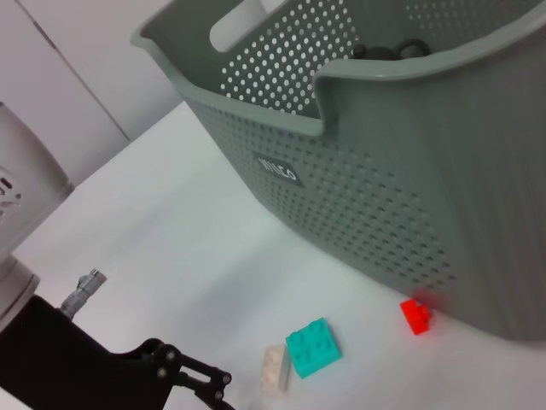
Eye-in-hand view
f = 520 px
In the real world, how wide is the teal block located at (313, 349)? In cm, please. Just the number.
3.1

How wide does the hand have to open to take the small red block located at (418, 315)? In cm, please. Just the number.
1.4

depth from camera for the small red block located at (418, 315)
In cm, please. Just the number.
32.6

